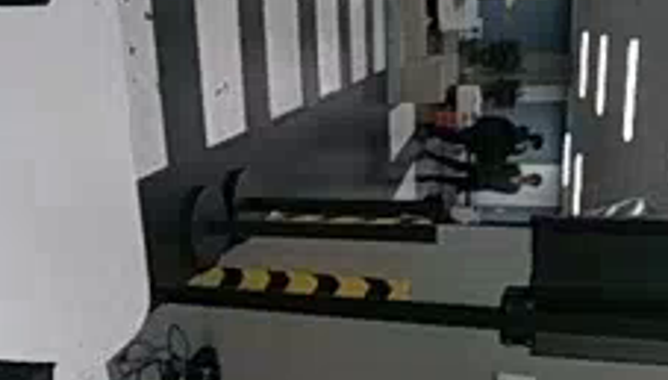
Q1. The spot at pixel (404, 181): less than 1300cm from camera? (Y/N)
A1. Y.

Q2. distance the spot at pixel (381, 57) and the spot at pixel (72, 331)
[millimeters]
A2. Approx. 5666mm.

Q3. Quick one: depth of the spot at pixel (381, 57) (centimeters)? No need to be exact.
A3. Approx. 599cm.

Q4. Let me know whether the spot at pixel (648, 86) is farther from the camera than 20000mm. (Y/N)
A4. N.

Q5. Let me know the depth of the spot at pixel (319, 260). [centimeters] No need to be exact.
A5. Approx. 260cm.

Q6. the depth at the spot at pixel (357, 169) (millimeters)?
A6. Approx. 5222mm.

